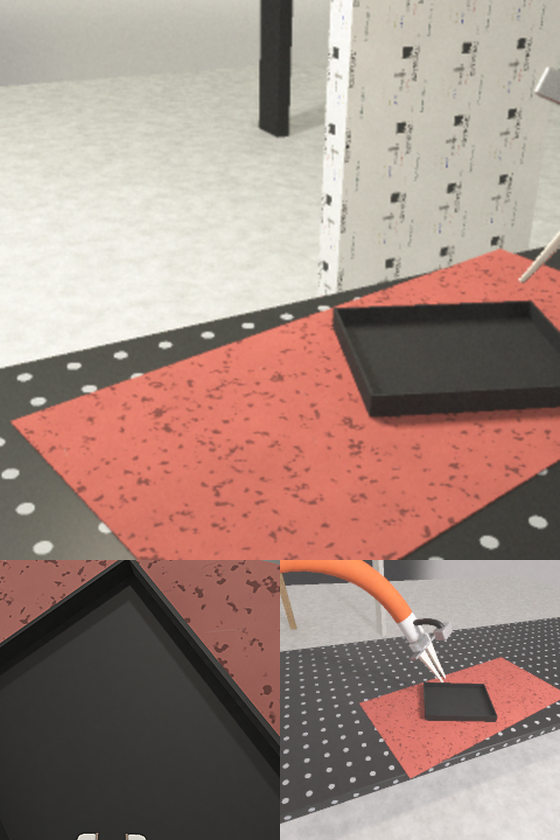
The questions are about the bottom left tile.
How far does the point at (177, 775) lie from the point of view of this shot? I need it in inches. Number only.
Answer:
8.3
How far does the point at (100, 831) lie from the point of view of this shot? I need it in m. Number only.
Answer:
0.211
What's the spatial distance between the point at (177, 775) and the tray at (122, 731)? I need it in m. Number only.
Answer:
0.040
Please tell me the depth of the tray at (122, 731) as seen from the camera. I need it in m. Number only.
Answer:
0.226
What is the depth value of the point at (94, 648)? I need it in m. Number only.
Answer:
0.245
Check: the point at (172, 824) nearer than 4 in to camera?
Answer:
Nope
